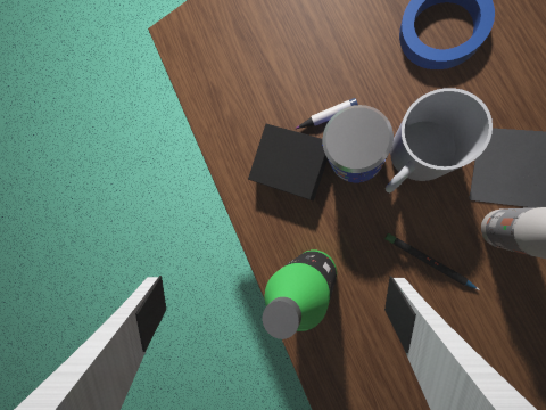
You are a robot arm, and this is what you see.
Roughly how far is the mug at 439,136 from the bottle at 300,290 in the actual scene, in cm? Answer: I get 28.7 cm.
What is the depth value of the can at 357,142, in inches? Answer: Close to 12.7 in.
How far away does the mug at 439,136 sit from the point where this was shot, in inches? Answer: 15.7 in from the camera.
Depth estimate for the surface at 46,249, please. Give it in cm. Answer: Depth: 143.3 cm.
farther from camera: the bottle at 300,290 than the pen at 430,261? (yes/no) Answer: No.
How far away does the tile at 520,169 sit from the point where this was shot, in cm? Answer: 37.5 cm or so.
